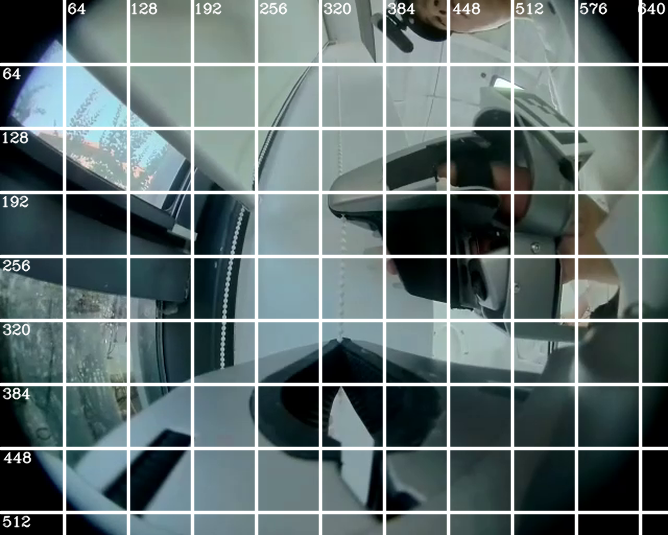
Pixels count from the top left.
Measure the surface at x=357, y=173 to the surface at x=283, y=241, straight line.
4.7 inches

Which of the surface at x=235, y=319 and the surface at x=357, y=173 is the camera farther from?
The surface at x=235, y=319

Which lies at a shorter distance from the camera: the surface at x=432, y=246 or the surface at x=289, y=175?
The surface at x=432, y=246

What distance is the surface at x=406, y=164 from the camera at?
3.4 inches

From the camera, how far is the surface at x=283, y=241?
7.3 inches

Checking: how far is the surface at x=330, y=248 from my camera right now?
6.8 inches

